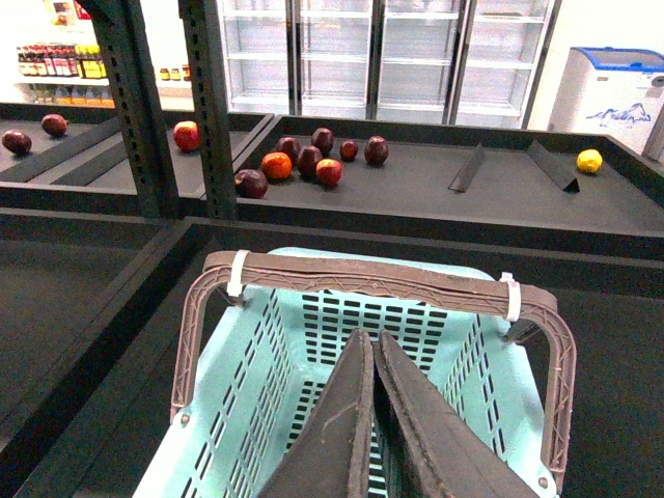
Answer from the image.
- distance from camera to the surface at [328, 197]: 1.12 m.
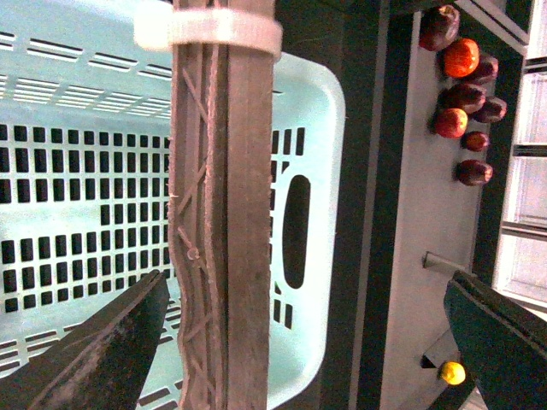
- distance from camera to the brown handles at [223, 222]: 0.09 m.
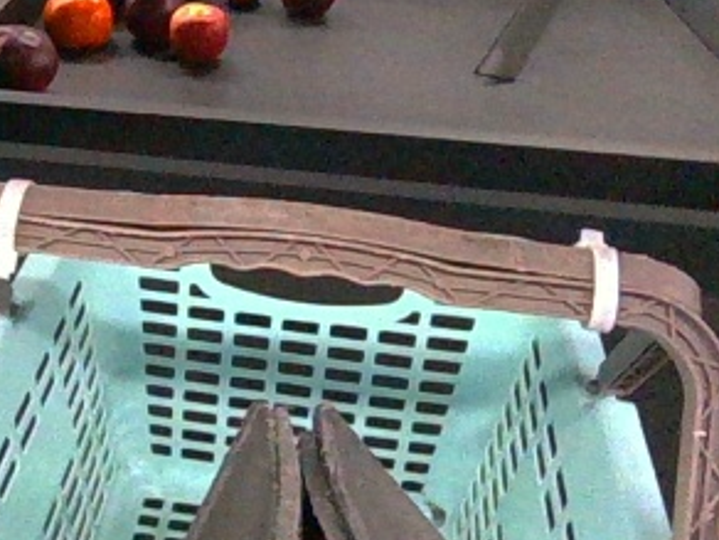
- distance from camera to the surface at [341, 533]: 0.08 m.
